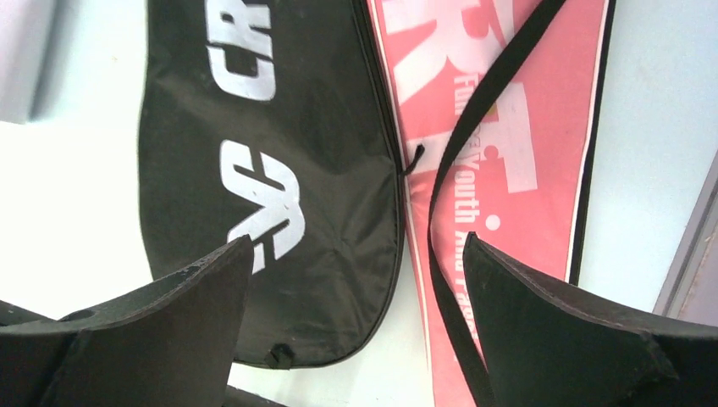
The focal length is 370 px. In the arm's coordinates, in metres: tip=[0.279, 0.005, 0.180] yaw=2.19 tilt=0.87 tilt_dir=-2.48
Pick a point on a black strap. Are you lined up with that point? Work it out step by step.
Black strap: at (510, 61)
Where the gripper would land if it went straight down: (368, 220)
Gap right in the image ≈ 0.107 m
Gap up in the image ≈ 0.120 m
Image right, in the arm's axes = (cos(yaw), sin(yaw)) = (cos(2.19), sin(2.19)) = (-0.580, 0.814)
Image up, in the arm's axes = (-sin(yaw), cos(yaw)) = (-0.814, -0.580)
Move = gap right · image right + gap up · image up = 0.107 · (-0.580, 0.814) + 0.120 · (-0.814, -0.580) = (-0.160, 0.017) m
Goal = tip + move = (0.279, 0.005) + (-0.160, 0.017) = (0.119, 0.022) m
Distance to move = √((-0.160)² + 0.017²) = 0.161 m
Lined up (within 0.02 m)? 0.161 ≥ 0.02, so no
